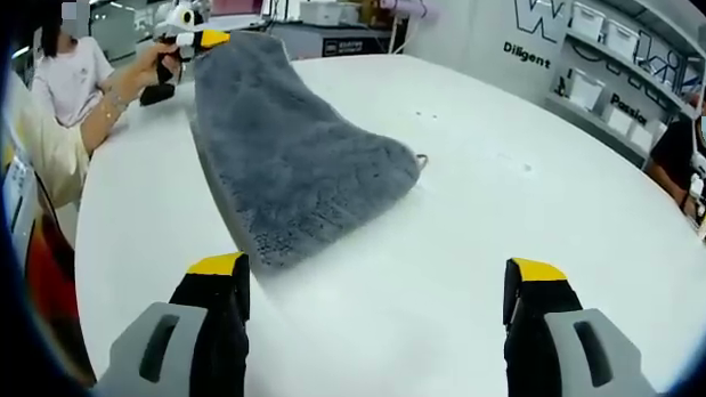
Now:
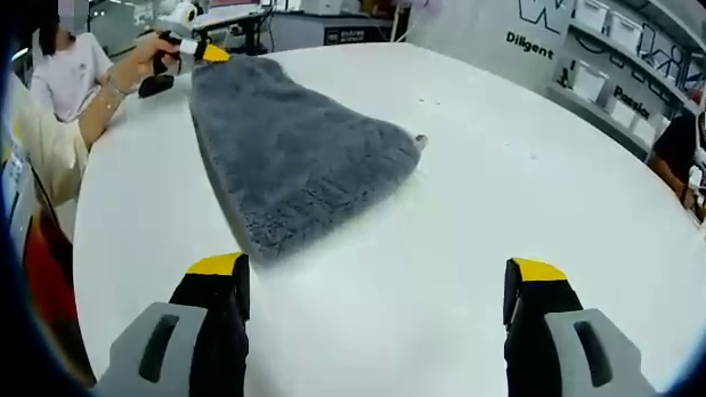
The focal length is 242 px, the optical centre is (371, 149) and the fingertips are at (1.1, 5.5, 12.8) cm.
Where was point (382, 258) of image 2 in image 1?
[383, 274]
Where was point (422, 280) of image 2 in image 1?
[422, 293]
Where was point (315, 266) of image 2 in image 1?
[318, 283]
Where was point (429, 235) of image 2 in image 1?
[429, 251]
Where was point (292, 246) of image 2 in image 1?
[298, 266]
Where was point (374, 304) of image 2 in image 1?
[375, 318]
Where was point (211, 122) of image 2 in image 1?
[215, 134]
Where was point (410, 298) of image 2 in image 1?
[409, 311]
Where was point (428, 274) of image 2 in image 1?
[427, 288]
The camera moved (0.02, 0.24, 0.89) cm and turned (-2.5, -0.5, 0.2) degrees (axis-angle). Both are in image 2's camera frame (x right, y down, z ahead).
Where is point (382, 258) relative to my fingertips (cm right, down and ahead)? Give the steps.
In image 1: (383, 274)
Lens distortion: small
Corrected for the turn = (383, 274) rotated by (2.5, 0.5, -0.2) degrees = (385, 261)
Parallax in x = 385 − 382 = 3 px, too small to triangulate
Estimated depth ≈ 17.4 cm
Right of the camera ≈ 0.9 cm
Down from the camera ≈ 8.4 cm
Offset = (right, down, depth) − fingertips = (0.9, 8.4, 17.4) − (1.1, 5.5, 12.8) = (-0.2, 2.9, 4.6) cm
Between the fingers? no
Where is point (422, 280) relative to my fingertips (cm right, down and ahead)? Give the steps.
In image 1: (422, 293)
Lens distortion: too large to triangulate
Estimated depth ≈ 16.0 cm
Right of the camera ≈ 3.8 cm
Down from the camera ≈ 9.8 cm
Offset = (right, down, depth) − fingertips = (3.8, 9.8, 16.0) − (1.1, 5.5, 12.8) = (2.7, 4.3, 3.2) cm
Between the fingers? no
